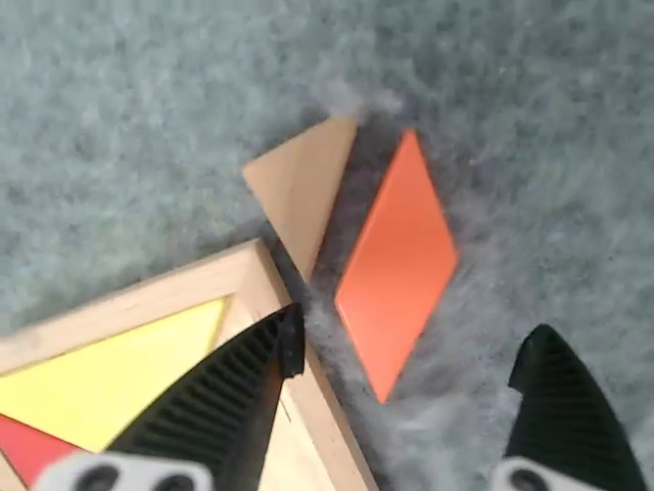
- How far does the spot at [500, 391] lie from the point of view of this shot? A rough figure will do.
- About 14 cm.
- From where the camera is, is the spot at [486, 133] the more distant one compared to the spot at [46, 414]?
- No.
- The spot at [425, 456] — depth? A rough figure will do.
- About 15 cm.
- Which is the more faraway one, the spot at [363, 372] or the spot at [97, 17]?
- The spot at [363, 372].
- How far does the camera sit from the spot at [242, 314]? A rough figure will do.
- About 14 cm.
